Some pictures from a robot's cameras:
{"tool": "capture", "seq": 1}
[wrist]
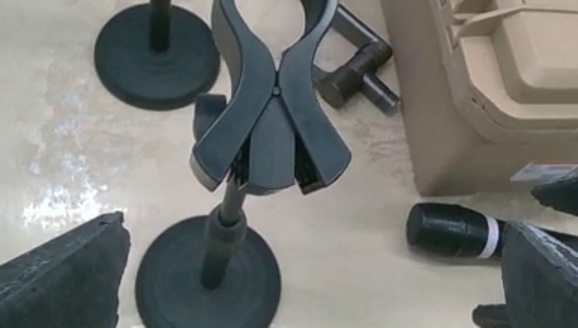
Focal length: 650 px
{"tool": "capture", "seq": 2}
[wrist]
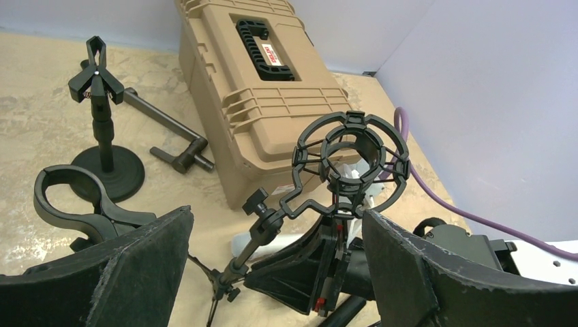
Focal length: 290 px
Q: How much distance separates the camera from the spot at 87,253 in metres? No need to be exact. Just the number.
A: 0.09
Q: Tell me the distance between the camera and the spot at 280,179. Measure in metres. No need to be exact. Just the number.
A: 0.50
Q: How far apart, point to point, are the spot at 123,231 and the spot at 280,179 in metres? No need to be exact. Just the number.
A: 0.28
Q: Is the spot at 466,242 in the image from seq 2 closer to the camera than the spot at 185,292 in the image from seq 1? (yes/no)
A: yes
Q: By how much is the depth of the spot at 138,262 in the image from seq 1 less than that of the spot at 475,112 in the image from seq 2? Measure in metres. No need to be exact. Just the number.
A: 0.30
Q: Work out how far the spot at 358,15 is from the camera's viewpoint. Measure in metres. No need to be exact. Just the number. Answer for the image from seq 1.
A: 0.66
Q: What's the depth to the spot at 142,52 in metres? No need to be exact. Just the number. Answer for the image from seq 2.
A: 0.67
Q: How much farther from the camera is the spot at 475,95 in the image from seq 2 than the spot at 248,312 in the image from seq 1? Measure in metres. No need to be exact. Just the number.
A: 0.32
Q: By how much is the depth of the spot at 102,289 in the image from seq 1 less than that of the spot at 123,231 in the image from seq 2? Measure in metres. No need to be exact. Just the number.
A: 0.12
